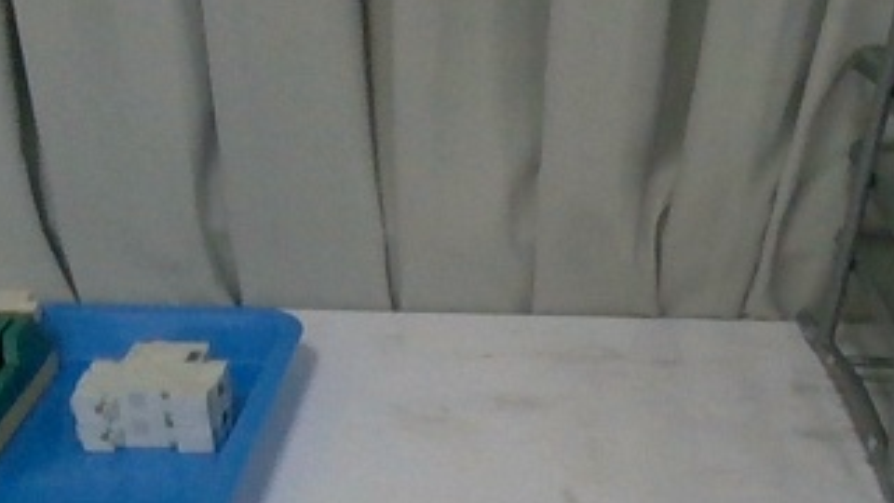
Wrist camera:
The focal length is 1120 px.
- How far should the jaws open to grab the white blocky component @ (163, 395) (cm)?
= 8.2
